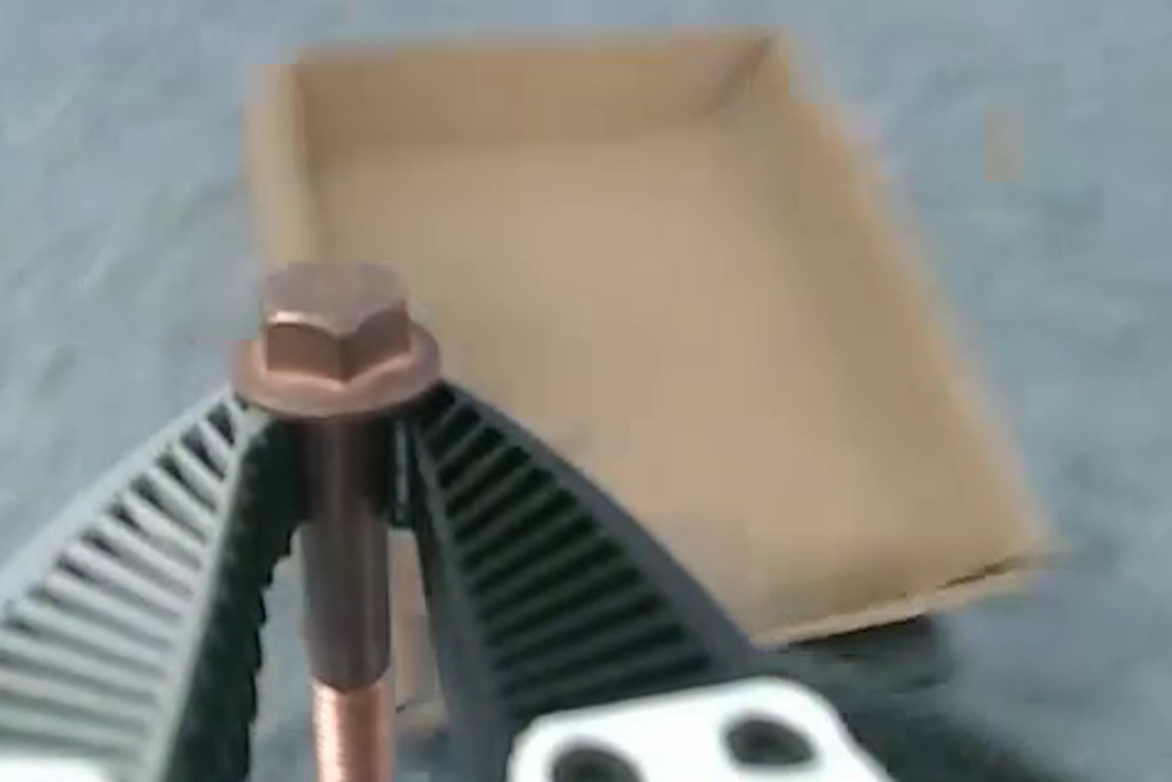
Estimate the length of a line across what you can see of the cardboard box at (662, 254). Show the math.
True size ~ 18.6 cm
Edges: (392, 47), (1041, 546)
Size in the image = sqrt((1041 - 392)**2 + (546 - 47)**2) = 819 px
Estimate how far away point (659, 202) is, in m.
0.299
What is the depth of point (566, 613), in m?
0.087
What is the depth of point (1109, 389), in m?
0.281
